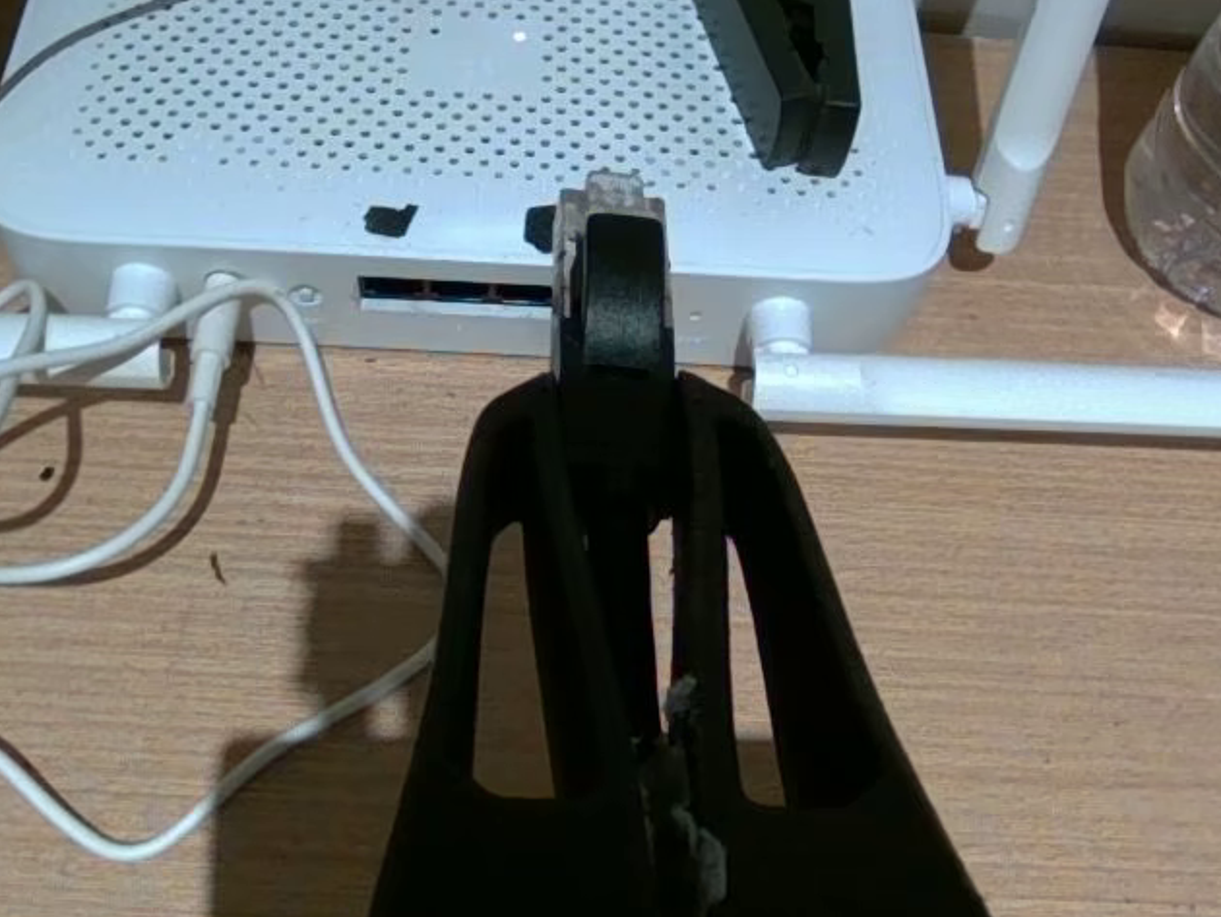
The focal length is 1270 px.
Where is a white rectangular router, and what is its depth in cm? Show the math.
Position in the image: (336, 37)
Edges: (3, 83), (938, 140)
Apparent size = √((938 − 3)² + (140 − 83)²) = 937 px
Physical size ≈ 19.7 cm
Distance from the camera = focal length × physical size / apparent size = 1270 × 19.7 / 937 = 26.7 cm
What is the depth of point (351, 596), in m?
0.247
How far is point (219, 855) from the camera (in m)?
0.221
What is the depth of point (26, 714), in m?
0.234
